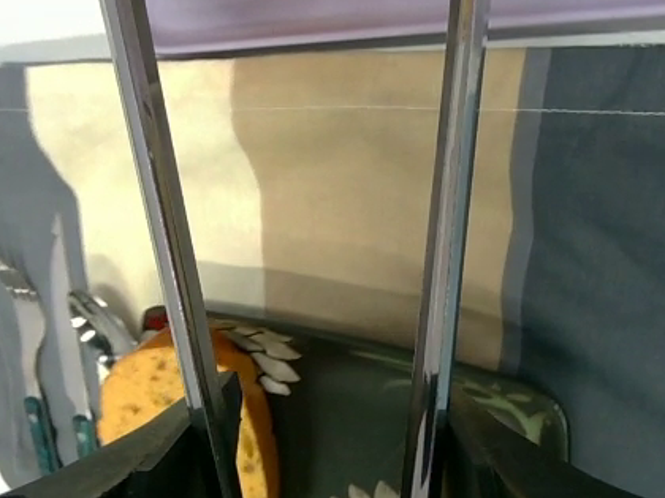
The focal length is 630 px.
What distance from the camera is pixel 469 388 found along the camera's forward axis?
214mm

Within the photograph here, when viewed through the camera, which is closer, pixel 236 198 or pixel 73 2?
pixel 236 198

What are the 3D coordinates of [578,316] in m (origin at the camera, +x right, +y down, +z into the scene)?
(0.081, 0.023, 0.203)

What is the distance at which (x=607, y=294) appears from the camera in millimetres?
197

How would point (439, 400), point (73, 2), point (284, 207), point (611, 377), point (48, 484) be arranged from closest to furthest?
point (48, 484)
point (439, 400)
point (611, 377)
point (284, 207)
point (73, 2)

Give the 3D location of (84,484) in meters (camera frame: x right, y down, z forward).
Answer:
(-0.032, 0.031, 0.079)

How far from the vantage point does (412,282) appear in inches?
9.17

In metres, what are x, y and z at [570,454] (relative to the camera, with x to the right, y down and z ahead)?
(0.085, 0.074, 0.216)

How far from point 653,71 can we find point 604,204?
1.55 inches

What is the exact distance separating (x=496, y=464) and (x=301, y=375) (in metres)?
0.183

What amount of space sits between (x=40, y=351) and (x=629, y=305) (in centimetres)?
31.4

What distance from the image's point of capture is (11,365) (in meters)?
0.376

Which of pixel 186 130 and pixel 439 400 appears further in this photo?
pixel 186 130

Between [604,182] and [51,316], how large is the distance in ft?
0.959

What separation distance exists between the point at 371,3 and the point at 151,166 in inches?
5.62

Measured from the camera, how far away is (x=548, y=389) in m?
0.212

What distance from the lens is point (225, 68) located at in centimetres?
23.6

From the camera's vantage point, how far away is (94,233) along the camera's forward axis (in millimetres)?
315

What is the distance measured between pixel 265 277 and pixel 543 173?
0.125 metres

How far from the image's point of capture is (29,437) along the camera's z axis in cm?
38.2

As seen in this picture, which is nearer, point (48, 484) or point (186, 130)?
point (48, 484)

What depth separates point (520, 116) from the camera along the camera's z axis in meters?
0.193

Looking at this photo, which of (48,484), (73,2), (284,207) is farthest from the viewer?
(73,2)
